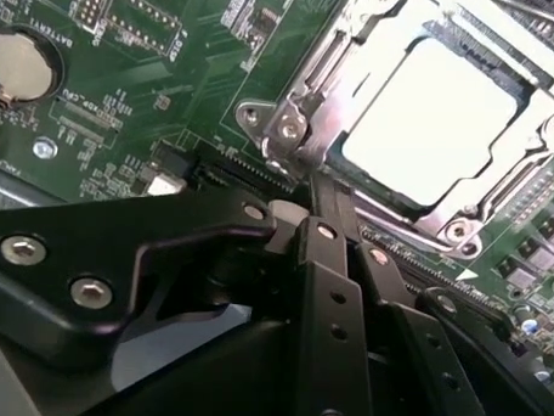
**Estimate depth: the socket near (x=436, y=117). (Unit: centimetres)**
Roughly 14.7 cm

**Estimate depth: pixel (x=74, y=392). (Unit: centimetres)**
Roughly 6.7 cm

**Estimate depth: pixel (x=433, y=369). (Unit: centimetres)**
Roughly 8.3 cm

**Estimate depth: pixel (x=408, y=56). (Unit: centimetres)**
Roughly 13.9 cm

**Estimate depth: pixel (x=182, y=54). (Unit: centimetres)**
Roughly 14.9 cm

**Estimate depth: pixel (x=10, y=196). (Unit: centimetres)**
Roughly 16.7 cm

